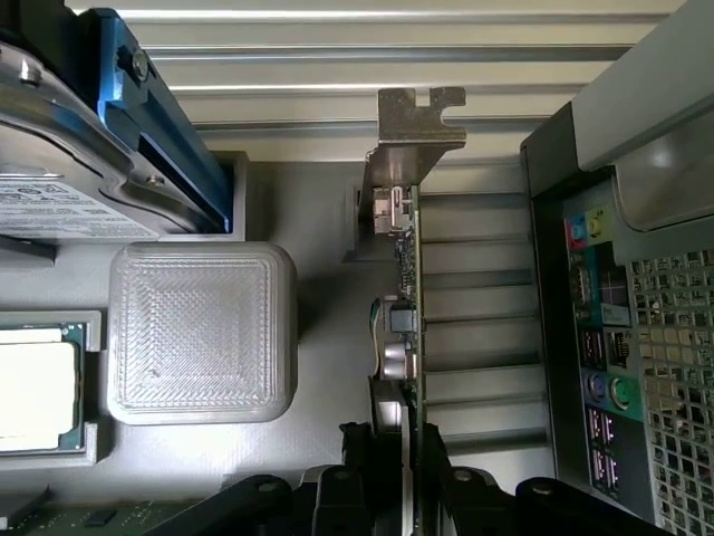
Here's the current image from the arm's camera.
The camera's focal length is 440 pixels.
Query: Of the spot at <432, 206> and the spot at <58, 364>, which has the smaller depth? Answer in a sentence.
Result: Measured from the camera, the closer of the spot at <432, 206> and the spot at <58, 364> is the spot at <58, 364>.
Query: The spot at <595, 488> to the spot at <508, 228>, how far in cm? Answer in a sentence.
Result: The spot at <595, 488> and the spot at <508, 228> are 12.6cm apart.
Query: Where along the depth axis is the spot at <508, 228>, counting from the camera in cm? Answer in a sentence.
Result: Seen from the camera, the spot at <508, 228> lies at a depth of 22.5cm.
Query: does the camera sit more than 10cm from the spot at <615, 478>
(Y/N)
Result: Y.
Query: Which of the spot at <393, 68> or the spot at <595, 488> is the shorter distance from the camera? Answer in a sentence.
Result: Comparing the spot at <393, 68> with the spot at <595, 488>, the nearer to the camera is the spot at <595, 488>.
